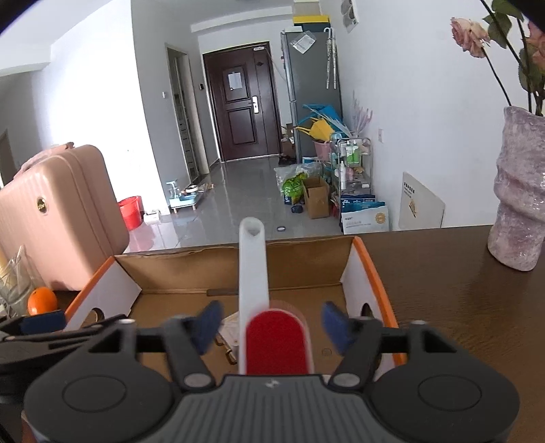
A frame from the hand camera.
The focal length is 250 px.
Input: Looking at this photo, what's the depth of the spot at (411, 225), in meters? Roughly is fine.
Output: 1.13
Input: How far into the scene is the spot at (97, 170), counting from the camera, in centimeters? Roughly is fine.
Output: 34
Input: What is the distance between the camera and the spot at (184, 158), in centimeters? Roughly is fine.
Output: 312
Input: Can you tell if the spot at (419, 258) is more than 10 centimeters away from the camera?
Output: Yes.
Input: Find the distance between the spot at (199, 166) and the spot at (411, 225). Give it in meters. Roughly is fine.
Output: 3.33
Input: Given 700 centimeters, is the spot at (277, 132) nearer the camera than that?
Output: Yes.
